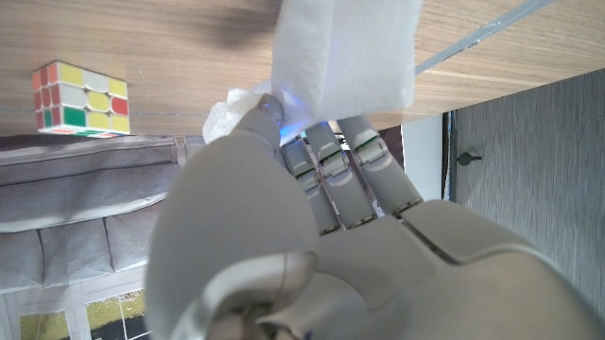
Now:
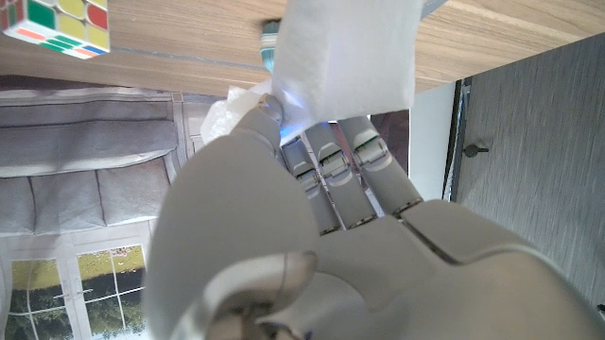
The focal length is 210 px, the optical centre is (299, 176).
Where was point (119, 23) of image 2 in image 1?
[134, 98]
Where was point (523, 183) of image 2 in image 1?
[518, 188]
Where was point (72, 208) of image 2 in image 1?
[81, 257]
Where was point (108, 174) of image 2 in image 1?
[115, 220]
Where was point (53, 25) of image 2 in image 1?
[84, 124]
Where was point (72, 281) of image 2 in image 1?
[81, 332]
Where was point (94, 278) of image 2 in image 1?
[102, 326]
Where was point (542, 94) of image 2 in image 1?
[525, 102]
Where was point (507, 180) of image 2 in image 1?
[502, 186]
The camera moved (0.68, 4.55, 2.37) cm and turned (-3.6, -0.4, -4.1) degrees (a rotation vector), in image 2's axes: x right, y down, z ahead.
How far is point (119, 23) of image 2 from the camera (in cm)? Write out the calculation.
In image 1: (134, 98)
Lens distortion: small, but non-square pixels can throw off triangulation
Depth: about 27.9 cm
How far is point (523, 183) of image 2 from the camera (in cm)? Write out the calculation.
In image 1: (518, 188)
Lens distortion: small
Without the rotation = (518, 188) rotated by (3.6, 0.4, 4.1) degrees = (519, 191)
Shift in y = 191 - 183 = 8 px, too small to triangulate
Depth: about 130.6 cm
